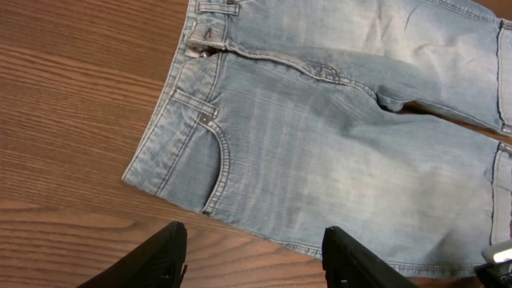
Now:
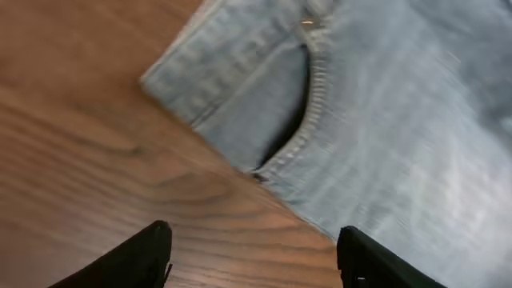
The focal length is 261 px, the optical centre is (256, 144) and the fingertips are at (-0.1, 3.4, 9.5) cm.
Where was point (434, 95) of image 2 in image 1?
[304, 129]
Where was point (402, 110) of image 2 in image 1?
[286, 144]
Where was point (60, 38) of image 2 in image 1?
[75, 173]
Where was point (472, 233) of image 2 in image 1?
[370, 206]
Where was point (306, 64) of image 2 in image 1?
[215, 139]
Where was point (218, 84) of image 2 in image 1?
[165, 167]
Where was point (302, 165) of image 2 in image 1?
[228, 197]
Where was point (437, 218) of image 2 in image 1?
[339, 204]
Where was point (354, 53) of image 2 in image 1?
[241, 123]
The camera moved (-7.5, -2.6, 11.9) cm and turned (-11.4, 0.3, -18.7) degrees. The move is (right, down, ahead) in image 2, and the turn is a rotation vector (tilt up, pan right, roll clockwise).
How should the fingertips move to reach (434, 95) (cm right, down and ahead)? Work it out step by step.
Match in image 1: (304, 129)
Lens distortion: small
With the camera's turn undone = (304, 129) rotated by (11.4, -0.3, 18.7) degrees = (315, 93)
Shift in x = 315 - 434 = -119 px
Pixels from centre = 315 - 256 = 59 px
Depth = (focal length * move right - pixels from centre * move ahead) / shift = (261 * (-7.5) - 59 * 11.9) / (-119) = (-1957.5 - 702.1) / (-119) = -2659.6 / (-119) = 22.3 cm
Right of the camera ≈ 15.3 cm
Down from the camera ≈ -4.3 cm
From the fingertips = (right, down, depth) - fingertips = (15.3, -4.3, 22.3) - (-0.1, 3.4, 9.5) = (15.4, -7.7, 12.8) cm
If I closed now, would that point be between the fingertips? no
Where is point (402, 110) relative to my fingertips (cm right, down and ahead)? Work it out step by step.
Match in image 1: (286, 144)
Lens distortion: small
With the camera's turn undone = (286, 144) rotated by (11.4, -0.3, 18.7) degrees = (292, 102)
Shift in x = 292 - 402 = -110 px
Pixels from centre = 292 - 256 = 36 px
Depth = (focal length * move right - pixels from centre * move ahead) / shift = (261 * (-7.5) - 36 * 11.9) / (-110) = (-1957.5 - 428.4) / (-110) = -2385.9 / (-110) = 21.7 cm
Right of the camera = (x - centre x) * depth / focal length = (402 - 256) * 21.7 / 261 = 12.1 cm
Down from the camera = (y - centre y) * depth / focal length = (110 - 144) * 21.7 / 261 = -2.8 cm
From the fingertips = (right, down, depth) - fingertips = (12.1, -2.8, 21.7) - (-0.1, 3.4, 9.5) = (12.2, -6.2, 12.2) cm
If I closed now, would that point be between the fingertips? no
